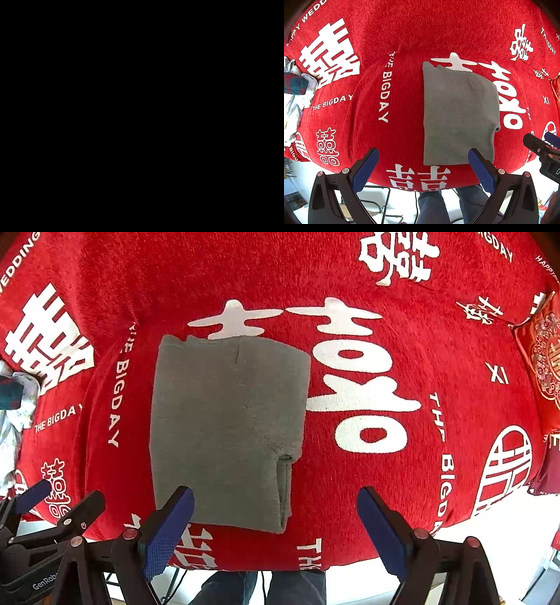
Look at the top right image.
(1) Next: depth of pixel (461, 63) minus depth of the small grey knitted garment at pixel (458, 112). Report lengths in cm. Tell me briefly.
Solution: Around 8.5 centimetres deeper.
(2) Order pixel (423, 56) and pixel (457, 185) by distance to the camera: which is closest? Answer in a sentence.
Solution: Pixel (457, 185) is closer to the camera.
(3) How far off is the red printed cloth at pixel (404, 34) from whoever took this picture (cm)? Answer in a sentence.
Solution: Its depth is about 27.8 centimetres.
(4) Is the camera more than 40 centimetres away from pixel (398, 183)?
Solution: no
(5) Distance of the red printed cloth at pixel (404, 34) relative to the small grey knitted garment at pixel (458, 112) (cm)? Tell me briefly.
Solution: 30.8 centimetres or so.
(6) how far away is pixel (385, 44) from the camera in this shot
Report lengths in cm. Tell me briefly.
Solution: Roughly 30.9 centimetres from the viewpoint.
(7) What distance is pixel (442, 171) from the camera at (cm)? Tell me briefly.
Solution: 29.2 centimetres.
